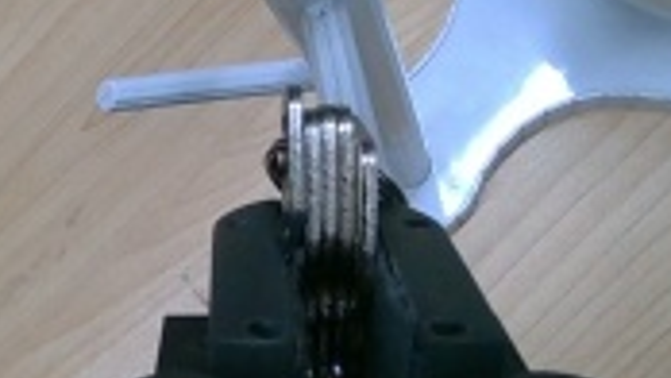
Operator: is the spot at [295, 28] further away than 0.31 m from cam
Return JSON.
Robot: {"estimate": false}
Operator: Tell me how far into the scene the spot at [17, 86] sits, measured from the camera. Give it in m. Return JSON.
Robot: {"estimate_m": 0.365}
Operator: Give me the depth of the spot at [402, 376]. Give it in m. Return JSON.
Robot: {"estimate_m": 0.082}
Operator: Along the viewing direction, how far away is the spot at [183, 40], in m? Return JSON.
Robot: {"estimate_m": 0.356}
